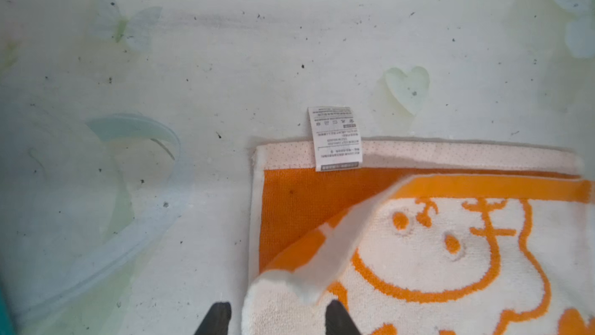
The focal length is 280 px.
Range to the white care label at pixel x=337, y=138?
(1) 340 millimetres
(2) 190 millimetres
(2)
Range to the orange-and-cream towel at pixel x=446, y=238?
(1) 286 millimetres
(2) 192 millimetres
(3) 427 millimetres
(2)
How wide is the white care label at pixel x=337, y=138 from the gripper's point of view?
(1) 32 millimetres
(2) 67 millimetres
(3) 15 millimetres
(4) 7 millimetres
(1)
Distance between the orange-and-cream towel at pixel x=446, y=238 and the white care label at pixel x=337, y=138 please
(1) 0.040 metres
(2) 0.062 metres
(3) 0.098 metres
(3)
